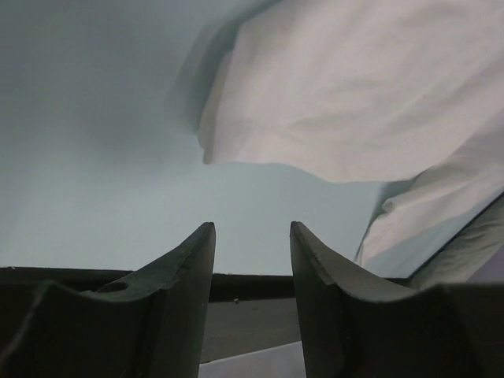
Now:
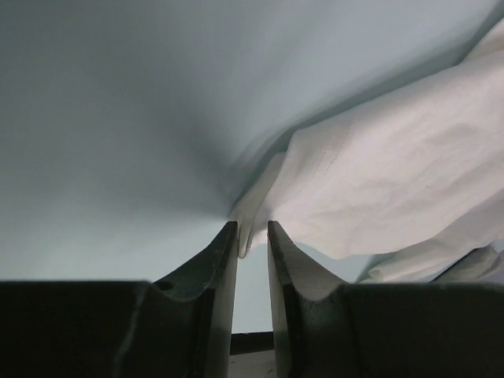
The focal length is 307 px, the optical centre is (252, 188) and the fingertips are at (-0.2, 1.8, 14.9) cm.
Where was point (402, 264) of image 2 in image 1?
[415, 192]
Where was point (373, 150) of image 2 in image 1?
[332, 34]
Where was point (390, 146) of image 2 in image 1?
[352, 29]
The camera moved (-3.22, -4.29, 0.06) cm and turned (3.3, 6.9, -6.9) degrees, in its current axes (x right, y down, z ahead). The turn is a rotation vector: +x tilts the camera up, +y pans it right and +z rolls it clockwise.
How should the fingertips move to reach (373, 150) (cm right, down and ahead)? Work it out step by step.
Same point in image 1: (332, 34)
Lens distortion: small
Without the rotation = (332, 34) rotated by (-3.3, -6.9, 6.9) degrees = (308, 67)
Shift in y = 67 − 150 = -83 px
Pixels from centre = 67 − 188 = -121 px
Depth = (focal length × move down − pixels from centre × move ahead) ÷ shift = (307 × (-4.29) − (-121) × 0.06) ÷ (-83) = (-1317.03 − (-7.26)) ÷ (-83) = -1309.77 ÷ (-83) = 15.8 cm
Right of the camera = (x − centre x) × depth ÷ focal length = (373 − 252) × 15.8 ÷ 307 = 6.2 cm
Down from the camera = (y − centre y) × depth ÷ focal length = (150 − 188) × 15.8 ÷ 307 = -2.0 cm
From the fingertips = (right, down, depth) − fingertips = (6.2, -2.0, 15.8) − (-0.2, 1.8, 14.9) = (6.4, -3.8, 0.9) cm
Would closing now pinch that exact spot? no
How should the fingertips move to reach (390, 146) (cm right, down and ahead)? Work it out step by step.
Same point in image 1: (352, 29)
Lens distortion: small
Without the rotation = (352, 29) rotated by (-3.3, -6.9, 6.9) degrees = (327, 66)
Shift in y = 66 − 146 = -80 px
Pixels from centre = 66 − 188 = -122 px
Depth = (focal length × move down − pixels from centre × move ahead) ÷ shift = (307 × (-4.29) − (-122) × 0.06) ÷ (-80) = (-1317.03 − (-7.32)) ÷ (-80) = -1309.71 ÷ (-80) = 16.4 cm
Right of the camera = (x − centre x) × depth ÷ focal length = (390 − 252) × 16.4 ÷ 307 = 7.4 cm
Down from the camera = (y − centre y) × depth ÷ focal length = (146 − 188) × 16.4 ÷ 307 = -2.2 cm
From the fingertips = (right, down, depth) − fingertips = (7.4, -2.2, 16.4) − (-0.2, 1.8, 14.9) = (7.6, -4.0, 1.5) cm
Would closing now pinch that exact spot? no
